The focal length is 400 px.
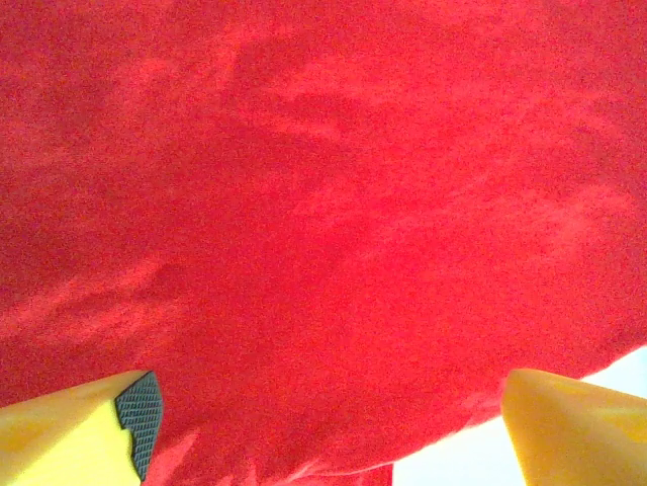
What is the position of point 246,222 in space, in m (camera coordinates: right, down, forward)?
(-0.031, -0.008, 0.159)

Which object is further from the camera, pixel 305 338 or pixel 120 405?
pixel 305 338

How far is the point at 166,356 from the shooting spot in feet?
0.492

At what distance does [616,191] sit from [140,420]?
31.0cm

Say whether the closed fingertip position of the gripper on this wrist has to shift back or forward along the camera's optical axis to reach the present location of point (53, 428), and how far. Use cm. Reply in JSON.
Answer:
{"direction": "back", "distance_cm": 2.7}

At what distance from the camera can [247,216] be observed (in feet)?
0.522

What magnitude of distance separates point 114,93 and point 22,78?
2.5 centimetres

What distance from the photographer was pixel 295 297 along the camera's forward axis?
0.171m

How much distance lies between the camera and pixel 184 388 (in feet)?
0.504

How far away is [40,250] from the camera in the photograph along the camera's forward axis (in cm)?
12.9

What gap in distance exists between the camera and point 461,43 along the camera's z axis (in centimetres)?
20.1

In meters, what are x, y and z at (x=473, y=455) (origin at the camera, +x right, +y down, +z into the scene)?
(0.088, 0.124, 0.231)

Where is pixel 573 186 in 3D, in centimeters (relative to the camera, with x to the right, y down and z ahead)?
(15.7, -3.5, 24.9)

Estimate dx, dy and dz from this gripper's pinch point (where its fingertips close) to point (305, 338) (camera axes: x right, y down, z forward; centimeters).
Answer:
(-1.0, 0.7, 8.1)

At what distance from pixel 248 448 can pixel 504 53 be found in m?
0.236

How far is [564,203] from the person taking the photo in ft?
0.805

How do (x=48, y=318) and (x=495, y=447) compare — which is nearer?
(x=48, y=318)

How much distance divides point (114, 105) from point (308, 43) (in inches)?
3.13

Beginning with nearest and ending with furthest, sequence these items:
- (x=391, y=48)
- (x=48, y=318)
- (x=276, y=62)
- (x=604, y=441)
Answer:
(x=604, y=441) → (x=48, y=318) → (x=276, y=62) → (x=391, y=48)

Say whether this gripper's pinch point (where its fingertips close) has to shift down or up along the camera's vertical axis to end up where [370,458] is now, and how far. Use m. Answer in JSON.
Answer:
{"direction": "down", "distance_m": 0.065}

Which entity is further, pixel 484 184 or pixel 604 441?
pixel 484 184

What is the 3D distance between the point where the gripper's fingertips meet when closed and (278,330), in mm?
78

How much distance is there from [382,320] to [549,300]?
124mm

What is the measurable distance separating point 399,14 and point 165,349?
178mm

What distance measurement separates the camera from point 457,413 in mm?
212

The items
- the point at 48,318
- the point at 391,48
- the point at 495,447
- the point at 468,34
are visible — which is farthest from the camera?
the point at 495,447

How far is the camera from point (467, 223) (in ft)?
0.690
